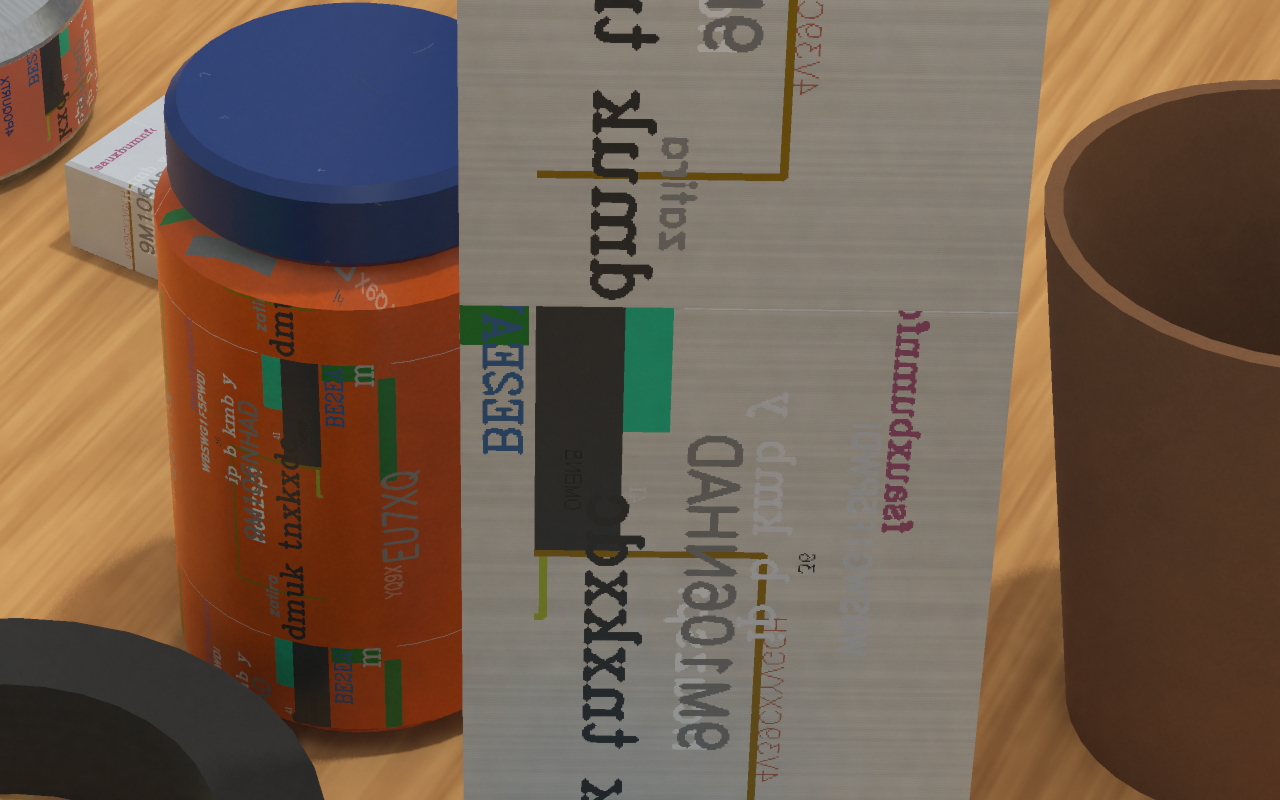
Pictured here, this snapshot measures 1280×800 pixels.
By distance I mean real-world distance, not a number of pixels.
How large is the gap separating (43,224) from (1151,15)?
0.25 m

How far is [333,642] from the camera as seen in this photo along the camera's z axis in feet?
2.01

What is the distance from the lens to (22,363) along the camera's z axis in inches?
28.22

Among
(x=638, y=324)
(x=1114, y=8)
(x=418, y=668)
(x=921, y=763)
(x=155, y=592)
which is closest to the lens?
(x=638, y=324)

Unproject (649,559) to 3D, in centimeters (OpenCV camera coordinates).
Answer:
(0.1, 2.1, 48.7)

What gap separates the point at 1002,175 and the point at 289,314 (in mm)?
158

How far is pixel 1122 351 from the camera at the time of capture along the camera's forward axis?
1.857 feet

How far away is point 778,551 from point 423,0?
36.9cm

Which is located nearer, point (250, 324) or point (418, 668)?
point (250, 324)

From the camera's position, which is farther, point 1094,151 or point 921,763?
point 1094,151

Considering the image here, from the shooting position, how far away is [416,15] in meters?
0.61

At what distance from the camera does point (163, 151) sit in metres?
0.74

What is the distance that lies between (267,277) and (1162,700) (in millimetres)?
162

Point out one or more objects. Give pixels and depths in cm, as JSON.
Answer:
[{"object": "jar", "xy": [318, 360], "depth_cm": 57.9}]

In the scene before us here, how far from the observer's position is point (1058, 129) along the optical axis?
79.4 cm

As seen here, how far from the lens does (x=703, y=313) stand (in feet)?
1.52

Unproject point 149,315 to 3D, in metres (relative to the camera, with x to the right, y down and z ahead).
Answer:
(-0.097, -0.017, 0.731)

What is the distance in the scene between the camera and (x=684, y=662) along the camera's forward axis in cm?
49.8
